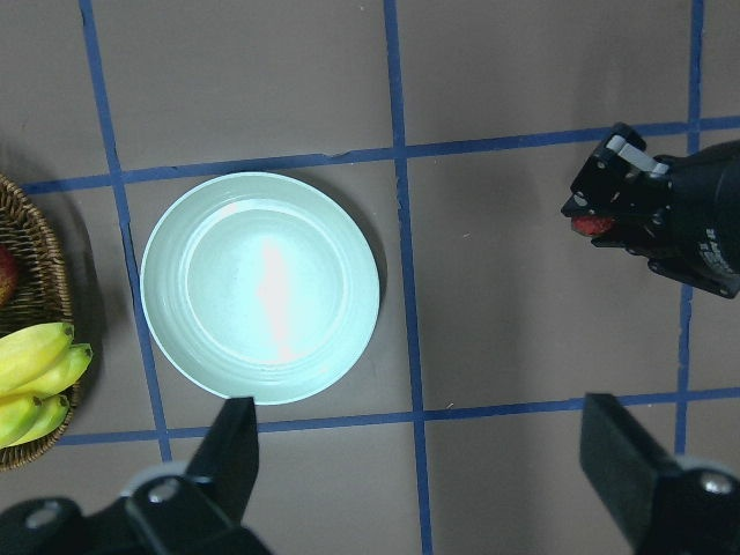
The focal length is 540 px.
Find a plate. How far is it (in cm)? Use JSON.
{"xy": [261, 383], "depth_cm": 47.6}
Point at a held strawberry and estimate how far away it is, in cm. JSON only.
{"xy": [594, 224], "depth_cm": 36.2}
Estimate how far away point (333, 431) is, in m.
0.500
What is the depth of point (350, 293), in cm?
45.9
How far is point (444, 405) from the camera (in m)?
0.493
